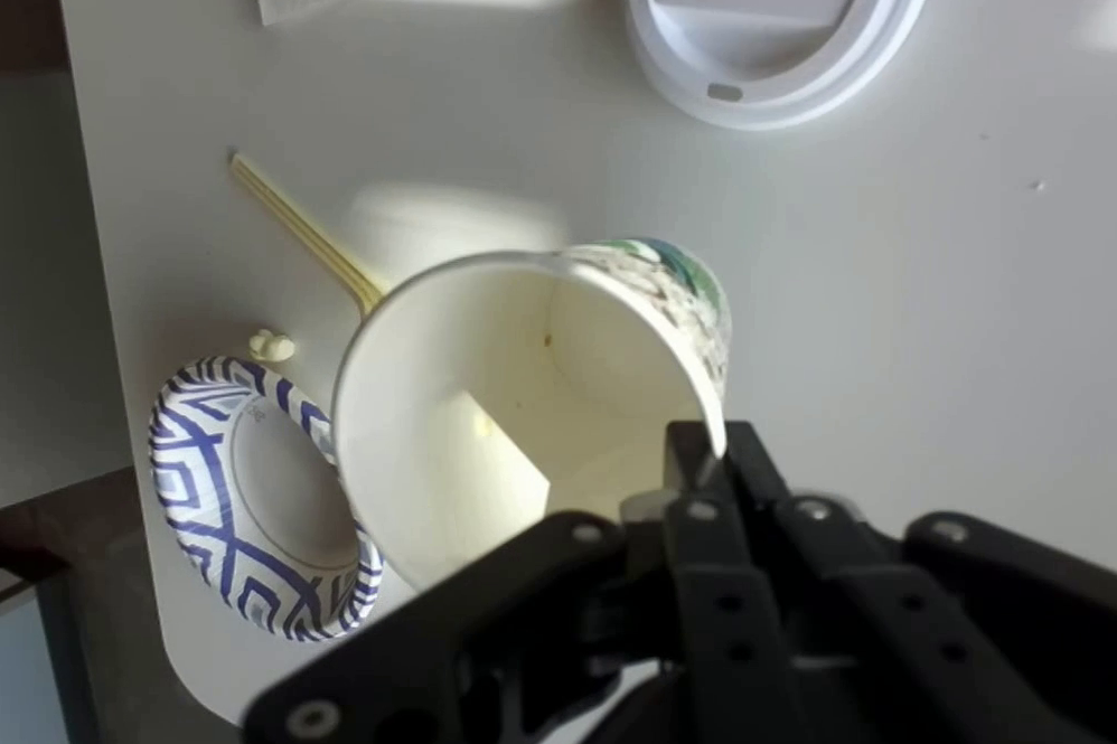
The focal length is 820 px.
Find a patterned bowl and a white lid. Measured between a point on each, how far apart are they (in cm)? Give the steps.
Patterned bowl: at (281, 552), depth ≈ 44.8 cm
White lid: at (754, 54), depth ≈ 24.2 cm
Gap across the image ≈ 28.0 cm
Depth gap = 44.8 - 24.2 = 20.6 cm
Total distance = sqrt(gap across the image^2 + depth gap^2) = sqrt(28.0^2 + 20.6^2) = 34.8 cm
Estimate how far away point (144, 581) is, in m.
2.095
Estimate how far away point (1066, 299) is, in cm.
23.9
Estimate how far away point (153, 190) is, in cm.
41.2
